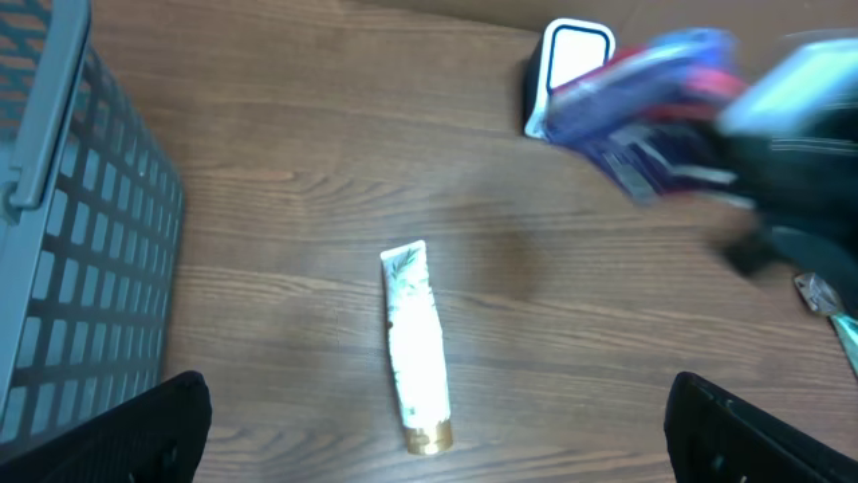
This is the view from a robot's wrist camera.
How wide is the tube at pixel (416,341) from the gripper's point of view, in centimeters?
It's about 5.3 centimeters across.
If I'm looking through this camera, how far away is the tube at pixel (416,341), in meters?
I'd say 0.444 meters.
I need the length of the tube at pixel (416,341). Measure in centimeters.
Around 21.3 centimeters, longest side.
